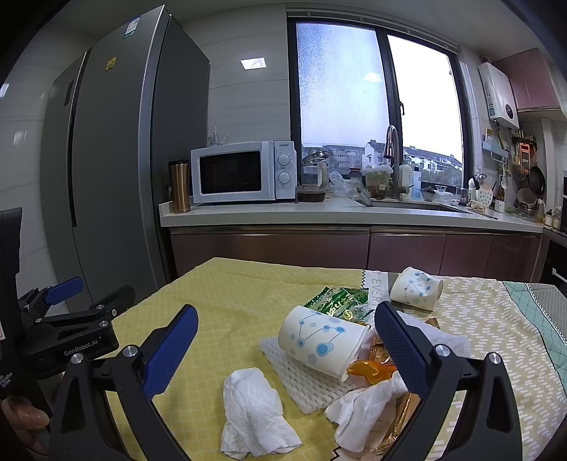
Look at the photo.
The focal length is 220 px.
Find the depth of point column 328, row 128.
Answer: It's 1.213 m away.
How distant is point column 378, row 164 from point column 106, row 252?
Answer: Around 1.562 m.
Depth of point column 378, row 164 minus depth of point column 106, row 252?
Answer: 0.584 m more distance.
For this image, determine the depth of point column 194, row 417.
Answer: 0.143 m, roughly.
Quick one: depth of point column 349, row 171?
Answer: Depth: 1.204 m.
